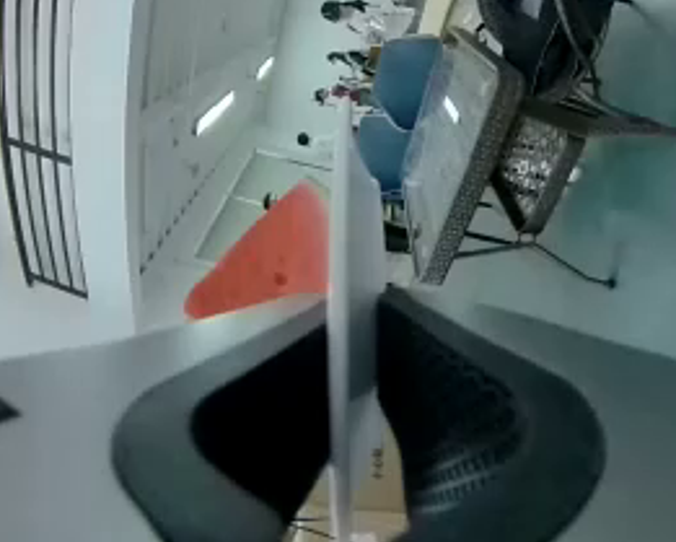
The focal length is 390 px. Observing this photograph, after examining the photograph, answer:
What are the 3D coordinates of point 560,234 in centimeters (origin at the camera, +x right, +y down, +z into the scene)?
(84.9, -8.9, 140.1)

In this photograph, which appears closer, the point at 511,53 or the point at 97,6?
the point at 511,53

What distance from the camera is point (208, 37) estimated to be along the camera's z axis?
371.6 cm

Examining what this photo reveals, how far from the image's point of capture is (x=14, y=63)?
2264mm

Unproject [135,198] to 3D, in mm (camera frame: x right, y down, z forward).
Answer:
(-1625, -483, 3014)

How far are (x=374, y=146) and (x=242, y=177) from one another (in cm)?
486.3

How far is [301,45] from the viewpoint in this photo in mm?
5644

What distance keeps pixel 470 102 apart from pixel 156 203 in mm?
4028

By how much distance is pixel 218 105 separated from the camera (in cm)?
398.8

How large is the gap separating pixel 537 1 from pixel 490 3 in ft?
0.599

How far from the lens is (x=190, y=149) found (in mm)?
4535

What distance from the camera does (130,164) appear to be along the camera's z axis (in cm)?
271.2

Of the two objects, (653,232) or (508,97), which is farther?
(653,232)

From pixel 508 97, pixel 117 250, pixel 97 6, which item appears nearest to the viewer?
pixel 508 97

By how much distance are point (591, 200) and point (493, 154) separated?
0.709 metres

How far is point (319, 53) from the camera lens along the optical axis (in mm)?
5734

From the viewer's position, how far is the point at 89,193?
276.3cm
